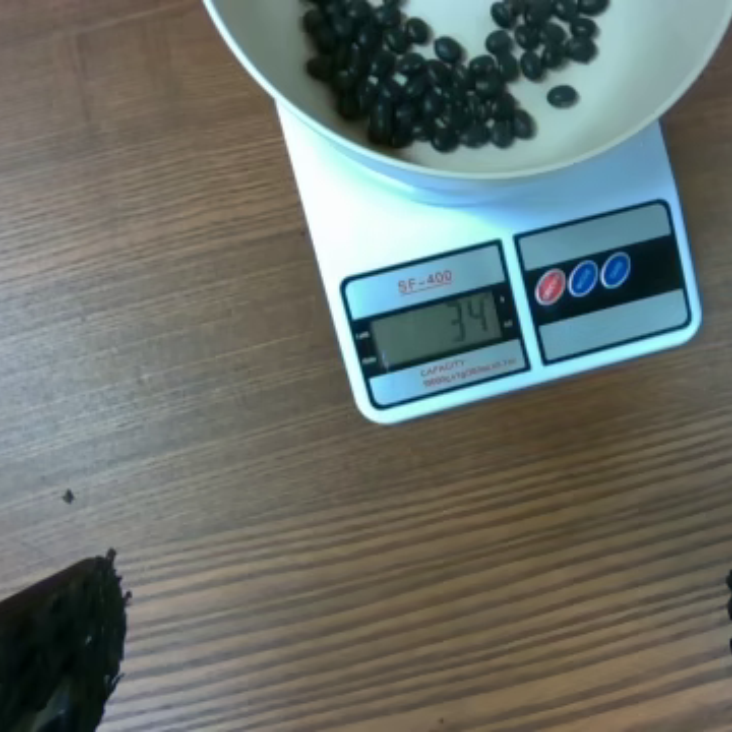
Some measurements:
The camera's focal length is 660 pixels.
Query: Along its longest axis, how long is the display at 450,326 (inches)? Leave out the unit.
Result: 2.0
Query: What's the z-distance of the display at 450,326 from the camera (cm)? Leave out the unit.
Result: 27.1
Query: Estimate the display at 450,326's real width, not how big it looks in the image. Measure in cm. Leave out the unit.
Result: 2.1
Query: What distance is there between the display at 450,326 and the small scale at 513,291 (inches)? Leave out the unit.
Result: 1.2
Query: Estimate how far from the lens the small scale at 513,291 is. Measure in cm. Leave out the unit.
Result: 27.2
